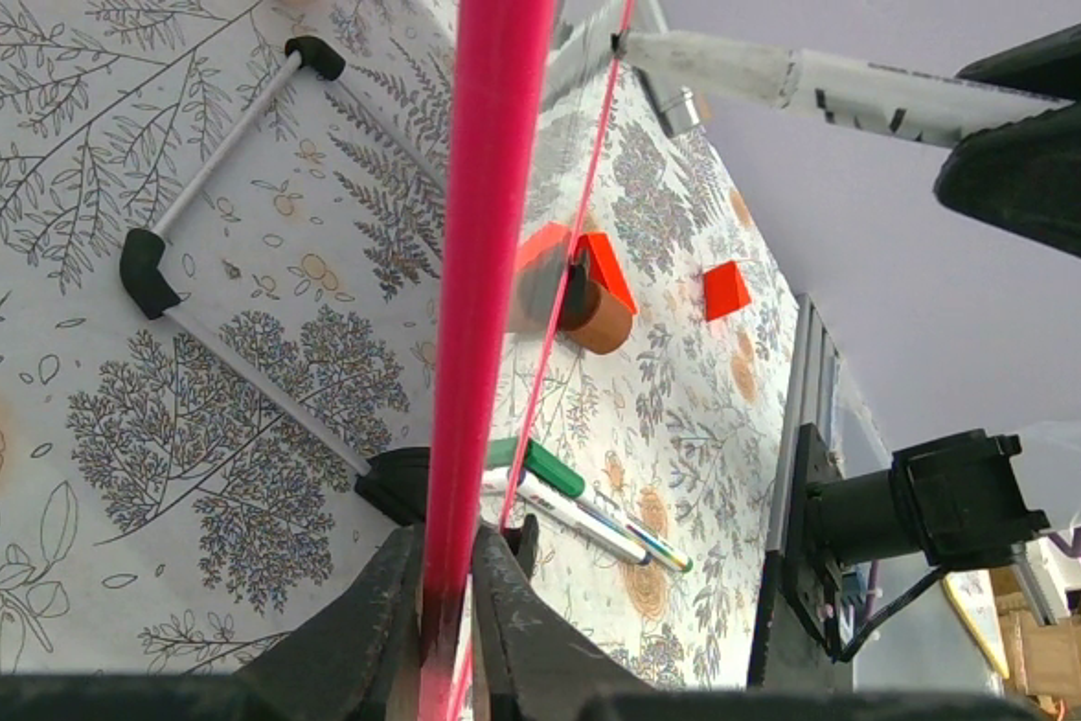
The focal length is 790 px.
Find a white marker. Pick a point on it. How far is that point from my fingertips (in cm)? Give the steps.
Where the fingertips would meet: pixel (442, 550), depth ≈ 14.9 cm
White marker: pixel (929, 109), depth ≈ 12.5 cm
Ahead = object depth − fingertip depth = 12.5 − 14.9 = -2.4 cm
Right of the fingertips ≈ 7.8 cm
Down from the fingertips ≈ -7.3 cm
Distance = √(ahead² + right² + down²) = √((-2.4)² + 7.8² + (-7.3)²) = 10.9 cm
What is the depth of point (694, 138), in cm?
68.0
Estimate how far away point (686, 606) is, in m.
0.42
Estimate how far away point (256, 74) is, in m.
0.29
